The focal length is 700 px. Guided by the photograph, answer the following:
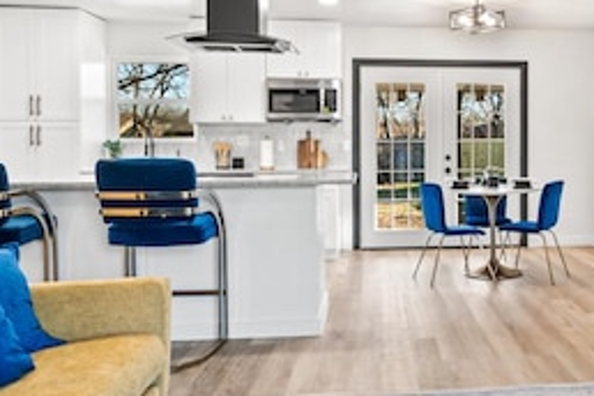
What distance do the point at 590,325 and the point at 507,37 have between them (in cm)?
422

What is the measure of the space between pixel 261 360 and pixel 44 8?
4.83 m

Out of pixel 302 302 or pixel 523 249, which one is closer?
pixel 302 302

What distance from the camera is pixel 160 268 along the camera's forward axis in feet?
14.6

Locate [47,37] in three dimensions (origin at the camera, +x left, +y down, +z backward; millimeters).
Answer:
(2290, -1554, -7315)

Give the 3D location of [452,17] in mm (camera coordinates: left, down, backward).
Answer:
(-1393, -1631, -6056)

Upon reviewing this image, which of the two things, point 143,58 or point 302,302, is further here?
point 143,58

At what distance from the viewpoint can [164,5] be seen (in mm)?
6963

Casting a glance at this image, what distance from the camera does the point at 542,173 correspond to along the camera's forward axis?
750 cm

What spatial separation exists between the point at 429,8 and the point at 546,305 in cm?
313

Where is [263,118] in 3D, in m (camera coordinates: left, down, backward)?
(0.30, -0.83, -7.47)

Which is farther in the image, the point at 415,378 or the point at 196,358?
the point at 196,358

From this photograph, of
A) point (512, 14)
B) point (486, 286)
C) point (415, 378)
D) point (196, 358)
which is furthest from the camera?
point (512, 14)

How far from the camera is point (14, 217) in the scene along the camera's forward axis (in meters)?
4.17

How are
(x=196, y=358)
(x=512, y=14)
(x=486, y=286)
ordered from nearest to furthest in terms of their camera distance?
1. (x=196, y=358)
2. (x=486, y=286)
3. (x=512, y=14)

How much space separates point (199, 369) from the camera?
3871mm

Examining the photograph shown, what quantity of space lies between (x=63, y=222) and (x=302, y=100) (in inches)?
128

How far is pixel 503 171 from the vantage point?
759 cm

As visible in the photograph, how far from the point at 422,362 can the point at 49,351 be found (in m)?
1.88

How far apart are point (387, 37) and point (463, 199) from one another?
1.96 meters

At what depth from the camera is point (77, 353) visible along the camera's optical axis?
2.43 m

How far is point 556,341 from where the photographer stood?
3857 millimetres

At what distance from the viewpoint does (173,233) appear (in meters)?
3.80
